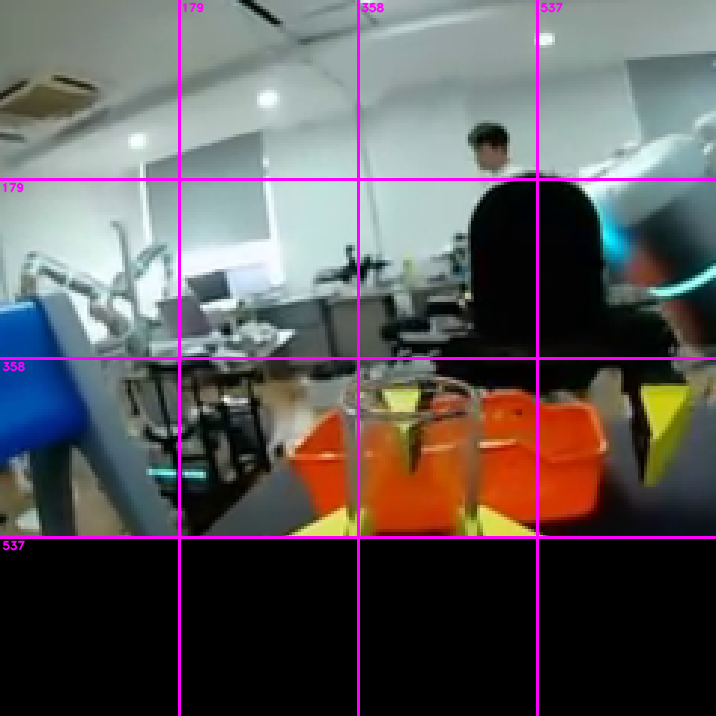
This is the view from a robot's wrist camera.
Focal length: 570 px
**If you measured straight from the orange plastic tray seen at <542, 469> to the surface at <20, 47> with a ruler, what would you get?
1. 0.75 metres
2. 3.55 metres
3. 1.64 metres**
2

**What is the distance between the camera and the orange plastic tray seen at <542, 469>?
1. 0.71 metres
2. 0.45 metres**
2

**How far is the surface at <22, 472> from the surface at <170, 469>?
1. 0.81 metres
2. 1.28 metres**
2

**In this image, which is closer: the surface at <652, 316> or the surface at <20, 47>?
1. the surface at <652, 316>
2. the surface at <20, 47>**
1

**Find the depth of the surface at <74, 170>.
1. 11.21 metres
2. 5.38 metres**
2

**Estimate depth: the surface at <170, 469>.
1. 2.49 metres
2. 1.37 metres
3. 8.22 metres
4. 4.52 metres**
1

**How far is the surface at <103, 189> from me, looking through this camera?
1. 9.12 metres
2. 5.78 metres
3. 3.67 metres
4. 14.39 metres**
2

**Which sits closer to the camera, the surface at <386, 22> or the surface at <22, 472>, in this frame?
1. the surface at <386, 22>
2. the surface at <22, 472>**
2

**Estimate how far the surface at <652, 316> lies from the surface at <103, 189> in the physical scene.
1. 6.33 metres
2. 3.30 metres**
1

